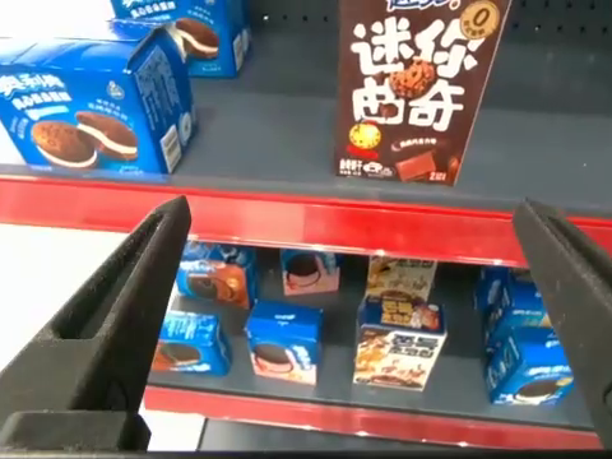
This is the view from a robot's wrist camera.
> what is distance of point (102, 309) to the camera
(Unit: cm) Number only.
8.7
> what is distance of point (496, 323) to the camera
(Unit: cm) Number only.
58.3
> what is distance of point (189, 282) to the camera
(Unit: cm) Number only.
66.0
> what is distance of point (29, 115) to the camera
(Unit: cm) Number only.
27.8
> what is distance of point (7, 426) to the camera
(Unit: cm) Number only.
6.1
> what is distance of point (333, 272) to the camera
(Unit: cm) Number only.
67.7
